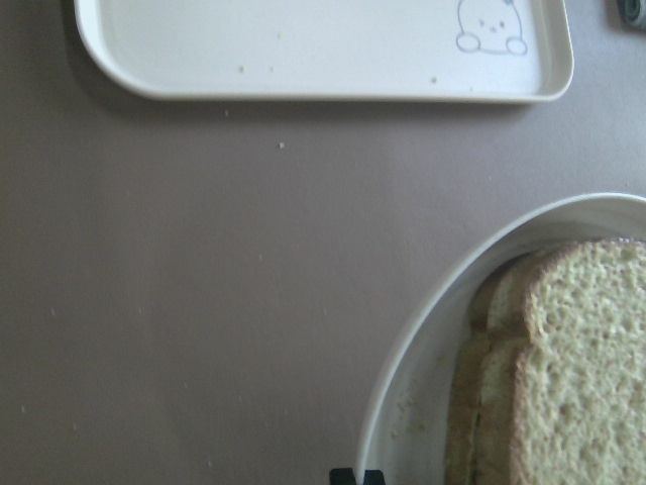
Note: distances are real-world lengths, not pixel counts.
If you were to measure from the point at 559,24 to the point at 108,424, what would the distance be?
1.230 ft

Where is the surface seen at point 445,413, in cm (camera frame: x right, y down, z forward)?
(4.6, 6.3, 17.5)

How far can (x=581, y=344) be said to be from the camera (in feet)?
0.54

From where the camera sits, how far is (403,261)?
0.899 feet

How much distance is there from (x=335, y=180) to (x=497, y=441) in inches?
6.17

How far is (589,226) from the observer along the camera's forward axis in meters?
0.21

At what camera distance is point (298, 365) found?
0.24 meters

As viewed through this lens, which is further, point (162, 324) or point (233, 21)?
point (233, 21)

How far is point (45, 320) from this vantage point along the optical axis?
0.20 m

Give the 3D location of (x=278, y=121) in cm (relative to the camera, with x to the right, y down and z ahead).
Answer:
(-2.5, -6.7, 25.4)

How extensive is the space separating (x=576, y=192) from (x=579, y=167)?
0.74 inches

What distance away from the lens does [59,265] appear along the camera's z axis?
0.21 m

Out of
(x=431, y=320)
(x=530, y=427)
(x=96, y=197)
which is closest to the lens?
(x=530, y=427)

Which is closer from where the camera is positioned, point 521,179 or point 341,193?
point 341,193

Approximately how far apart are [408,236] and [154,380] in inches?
6.16

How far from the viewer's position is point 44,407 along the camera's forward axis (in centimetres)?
20.1

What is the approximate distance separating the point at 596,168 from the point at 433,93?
5.76 inches

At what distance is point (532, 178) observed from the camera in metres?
0.32

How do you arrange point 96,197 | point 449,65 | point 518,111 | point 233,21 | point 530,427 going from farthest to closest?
point 518,111, point 449,65, point 233,21, point 96,197, point 530,427

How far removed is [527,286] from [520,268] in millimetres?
12

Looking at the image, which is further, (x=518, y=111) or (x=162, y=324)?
(x=518, y=111)

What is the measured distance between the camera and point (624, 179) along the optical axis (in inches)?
13.84

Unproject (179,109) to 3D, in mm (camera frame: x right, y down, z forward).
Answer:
(-72, -68, 235)
